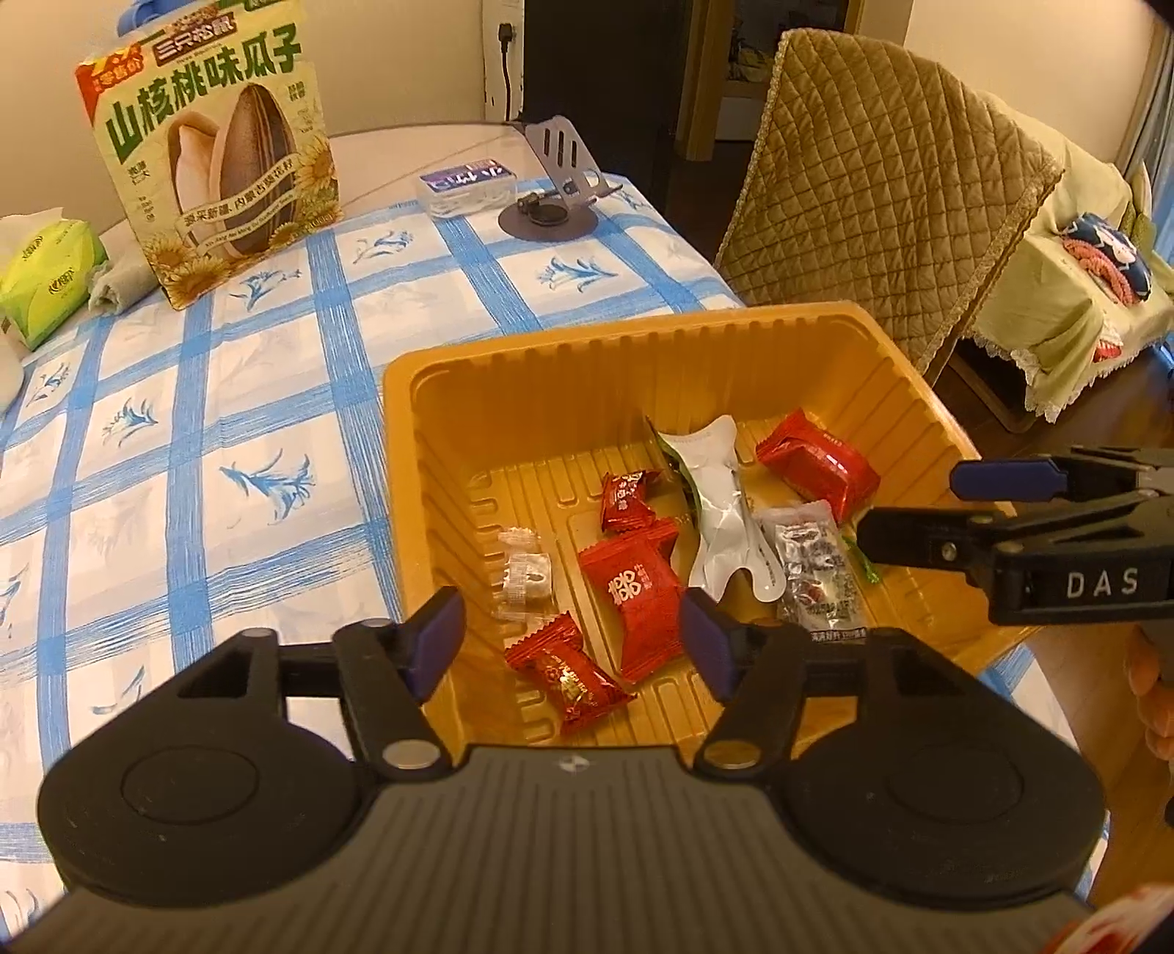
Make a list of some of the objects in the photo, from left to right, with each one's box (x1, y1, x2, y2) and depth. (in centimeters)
sunflower seed bag: [76, 0, 340, 309]; 29.5 cm
orange plastic tray: [384, 303, 1029, 760]; 27.2 cm
clear plastic box: [417, 159, 517, 218]; 44.3 cm
clear snack packet: [496, 527, 556, 622]; 23.4 cm
red candy wrapper: [505, 613, 634, 732]; 21.1 cm
red candy wrapper: [578, 519, 685, 682]; 22.9 cm
red candy wrapper: [601, 470, 659, 533]; 25.5 cm
white plastic spout pouch: [654, 415, 786, 603]; 23.6 cm
beige quilted chair cover: [717, 29, 1062, 381]; 56.8 cm
red candy wrapper: [756, 409, 880, 524]; 26.5 cm
clear snack packet: [756, 500, 867, 641]; 22.4 cm

